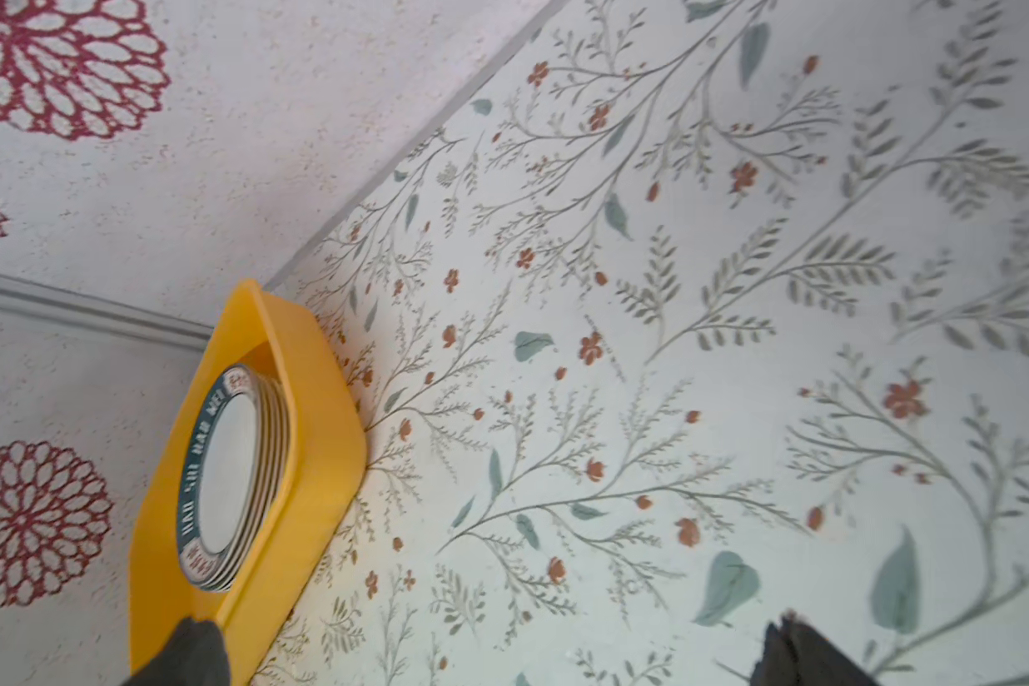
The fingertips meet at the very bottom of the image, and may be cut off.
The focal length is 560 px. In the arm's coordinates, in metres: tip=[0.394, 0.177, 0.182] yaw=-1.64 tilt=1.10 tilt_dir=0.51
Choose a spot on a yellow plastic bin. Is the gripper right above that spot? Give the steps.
Yellow plastic bin: pixel (323, 457)
Where the gripper would land: (836, 609)
Offset right in the image ~ -0.295 m
Offset up in the image ~ 0.084 m
Image right, in the arm's axes = (cos(yaw), sin(yaw)) = (cos(-1.64), sin(-1.64)) = (-0.069, -0.998)
Image up, in the arm's axes = (-sin(yaw), cos(yaw)) = (0.998, -0.069)
Move = offset right * image right + offset up * image up = -0.295 * (-0.069, -0.998) + 0.084 * (0.998, -0.069) = (0.104, 0.289) m
Target = tip + move = (0.394, 0.177) + (0.104, 0.289) = (0.498, 0.466) m
Distance to move = sqrt(0.104**2 + 0.289**2) = 0.307 m
Lined up (within 0.02 m)? 0.307 >= 0.02, so no
